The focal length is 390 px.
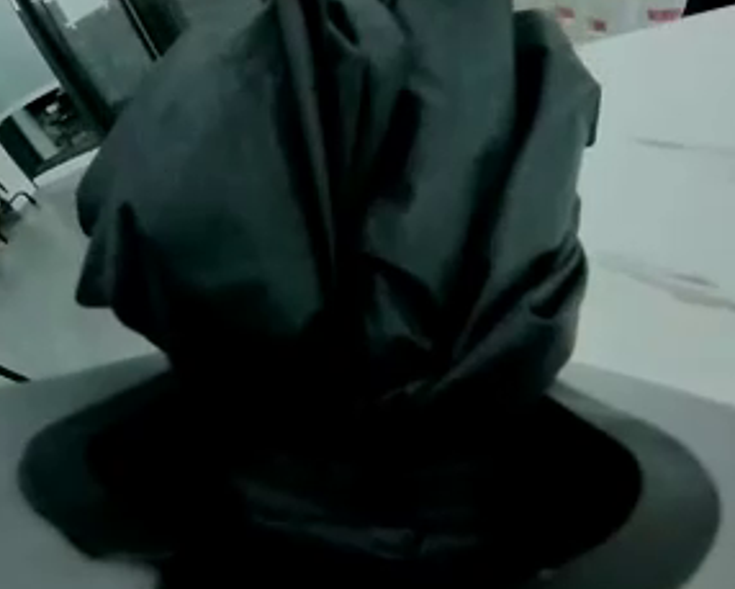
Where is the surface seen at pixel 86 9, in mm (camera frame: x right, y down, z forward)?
(-1854, -1666, 1685)

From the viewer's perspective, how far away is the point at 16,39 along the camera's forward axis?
5.666 feet

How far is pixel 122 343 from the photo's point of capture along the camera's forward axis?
1525 millimetres

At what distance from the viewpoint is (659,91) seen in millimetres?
231

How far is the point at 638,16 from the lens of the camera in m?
1.181

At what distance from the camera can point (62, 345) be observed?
1.585m

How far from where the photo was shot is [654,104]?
226 mm

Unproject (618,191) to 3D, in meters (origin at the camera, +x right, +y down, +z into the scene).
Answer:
(0.152, -0.053, 0.206)

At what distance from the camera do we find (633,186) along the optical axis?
0.203m

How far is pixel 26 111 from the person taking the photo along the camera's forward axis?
226.0cm

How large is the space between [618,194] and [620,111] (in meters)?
0.088

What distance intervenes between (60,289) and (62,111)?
5.262 ft

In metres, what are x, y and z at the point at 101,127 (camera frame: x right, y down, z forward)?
(-1.968, -1.090, 2.316)

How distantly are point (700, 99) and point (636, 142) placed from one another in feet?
0.268

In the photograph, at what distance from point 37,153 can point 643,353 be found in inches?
153.07

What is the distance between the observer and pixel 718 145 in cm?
19.3

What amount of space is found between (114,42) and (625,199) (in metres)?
2.927

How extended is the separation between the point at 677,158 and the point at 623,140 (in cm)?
3.9
